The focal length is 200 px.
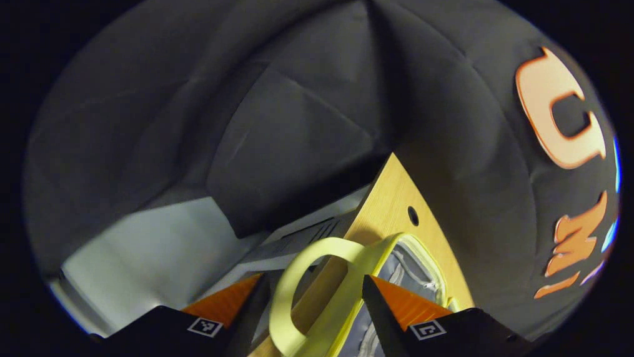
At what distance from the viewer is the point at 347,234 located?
0.945ft

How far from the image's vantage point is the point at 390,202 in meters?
0.43

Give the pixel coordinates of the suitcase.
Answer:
(356, 344)

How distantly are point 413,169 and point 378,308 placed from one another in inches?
21.10

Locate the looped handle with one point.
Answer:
[295, 294]

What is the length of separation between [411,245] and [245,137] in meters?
0.60

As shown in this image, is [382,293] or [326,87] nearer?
[382,293]

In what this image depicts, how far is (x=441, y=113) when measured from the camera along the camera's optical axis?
0.41 metres

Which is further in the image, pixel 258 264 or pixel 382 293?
pixel 258 264

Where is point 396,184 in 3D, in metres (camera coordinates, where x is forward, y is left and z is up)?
(0.491, -0.208, -0.014)

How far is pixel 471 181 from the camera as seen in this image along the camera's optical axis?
43.7cm

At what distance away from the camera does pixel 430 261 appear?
288mm

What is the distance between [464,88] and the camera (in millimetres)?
333

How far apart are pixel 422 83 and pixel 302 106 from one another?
1.158ft

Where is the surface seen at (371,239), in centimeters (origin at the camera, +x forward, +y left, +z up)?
(32.1, -9.5, -11.8)

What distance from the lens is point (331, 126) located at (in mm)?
603

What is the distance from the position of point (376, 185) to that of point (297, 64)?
0.42m

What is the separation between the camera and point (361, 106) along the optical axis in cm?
53.1

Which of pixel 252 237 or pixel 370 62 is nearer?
pixel 370 62
